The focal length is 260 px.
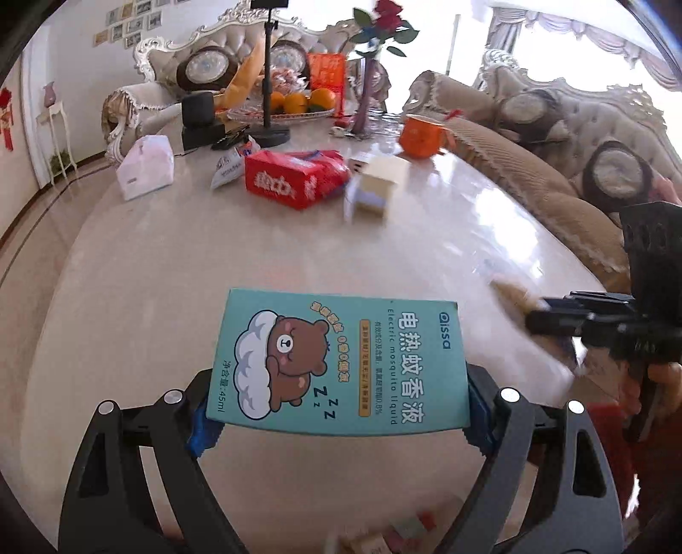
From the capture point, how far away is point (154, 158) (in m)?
0.29

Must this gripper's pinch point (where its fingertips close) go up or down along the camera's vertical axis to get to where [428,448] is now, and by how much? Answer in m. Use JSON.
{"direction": "down", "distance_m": 0.073}

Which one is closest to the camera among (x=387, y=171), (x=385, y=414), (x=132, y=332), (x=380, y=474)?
(x=385, y=414)

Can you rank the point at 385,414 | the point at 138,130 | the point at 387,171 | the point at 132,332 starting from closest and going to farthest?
the point at 385,414 → the point at 132,332 → the point at 387,171 → the point at 138,130

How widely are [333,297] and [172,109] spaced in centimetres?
160.7

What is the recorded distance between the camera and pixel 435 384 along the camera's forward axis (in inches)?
3.02

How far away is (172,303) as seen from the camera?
188 millimetres

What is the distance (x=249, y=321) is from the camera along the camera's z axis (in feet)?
0.28

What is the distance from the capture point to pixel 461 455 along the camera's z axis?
0.13m

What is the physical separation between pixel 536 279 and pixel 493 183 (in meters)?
0.29

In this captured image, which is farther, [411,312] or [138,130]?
[138,130]

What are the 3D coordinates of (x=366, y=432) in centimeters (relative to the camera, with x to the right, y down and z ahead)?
(0.8, 4.6, 6.8)

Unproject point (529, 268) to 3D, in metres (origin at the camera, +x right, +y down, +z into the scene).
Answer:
(0.237, -0.011, 0.268)

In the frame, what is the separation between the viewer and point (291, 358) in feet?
0.26

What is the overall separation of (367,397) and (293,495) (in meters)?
0.10

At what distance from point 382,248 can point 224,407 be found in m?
0.22

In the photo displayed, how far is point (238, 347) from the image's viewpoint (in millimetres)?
81

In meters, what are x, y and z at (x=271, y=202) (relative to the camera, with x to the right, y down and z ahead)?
(-0.086, -0.092, 0.309)

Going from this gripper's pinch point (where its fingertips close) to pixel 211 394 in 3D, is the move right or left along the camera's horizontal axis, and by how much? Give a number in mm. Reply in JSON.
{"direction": "left", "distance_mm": 42}

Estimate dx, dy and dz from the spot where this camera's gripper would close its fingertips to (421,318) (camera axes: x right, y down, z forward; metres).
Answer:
(0.029, -0.020, -0.041)

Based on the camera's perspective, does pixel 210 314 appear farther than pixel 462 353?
Yes

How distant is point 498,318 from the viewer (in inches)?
8.21

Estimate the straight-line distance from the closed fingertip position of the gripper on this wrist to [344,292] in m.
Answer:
0.09

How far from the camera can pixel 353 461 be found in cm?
12.6

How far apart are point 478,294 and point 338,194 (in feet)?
0.70

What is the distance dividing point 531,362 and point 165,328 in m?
0.31

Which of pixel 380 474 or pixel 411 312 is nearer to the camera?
pixel 411 312
